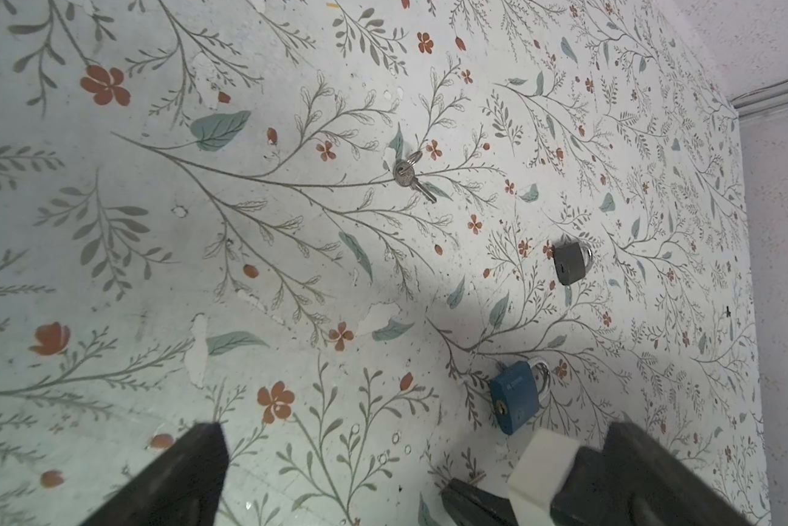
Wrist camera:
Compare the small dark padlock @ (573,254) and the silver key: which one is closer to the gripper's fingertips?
The silver key
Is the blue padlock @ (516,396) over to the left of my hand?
No
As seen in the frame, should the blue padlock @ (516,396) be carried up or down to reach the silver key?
Up
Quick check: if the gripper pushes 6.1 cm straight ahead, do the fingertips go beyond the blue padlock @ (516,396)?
No
